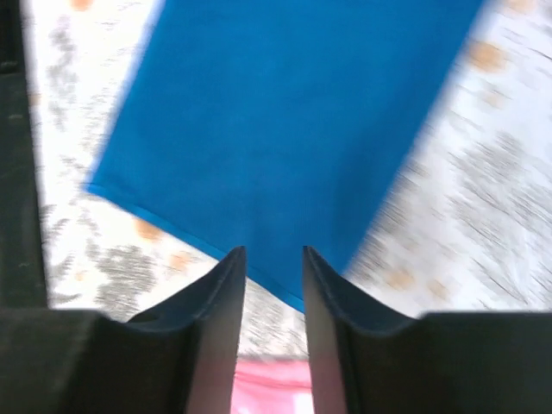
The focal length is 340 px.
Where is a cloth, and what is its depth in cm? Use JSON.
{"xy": [260, 138], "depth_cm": 26.6}
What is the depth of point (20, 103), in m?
0.33
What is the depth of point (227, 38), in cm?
26.9
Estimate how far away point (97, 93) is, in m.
0.30
